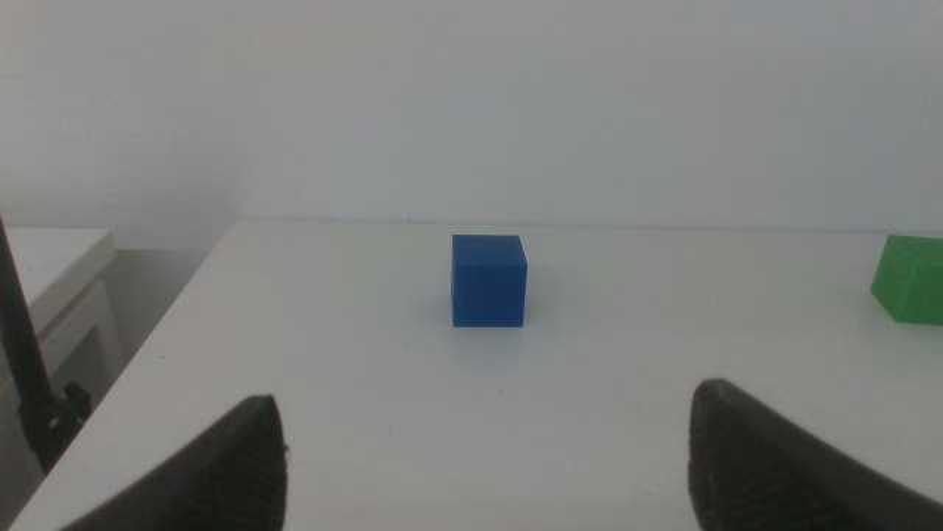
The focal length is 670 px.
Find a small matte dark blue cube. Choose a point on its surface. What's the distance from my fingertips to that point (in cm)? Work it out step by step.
Where the fingertips would meet: pixel (493, 439), depth ≈ 11.9 cm
Small matte dark blue cube: pixel (489, 280), depth ≈ 47.0 cm
Forward = object depth − fingertip depth = 47.0 − 11.9 = 35.1 cm
Right of the fingertips ≈ 0.9 cm
Down from the fingertips ≈ -2.0 cm
Distance = √(forward² + right² + down²) = √(35.1² + 0.9² + (-2.0)²) = 35.2 cm
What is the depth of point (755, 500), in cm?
9.6
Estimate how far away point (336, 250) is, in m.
0.602
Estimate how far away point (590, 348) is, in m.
0.468
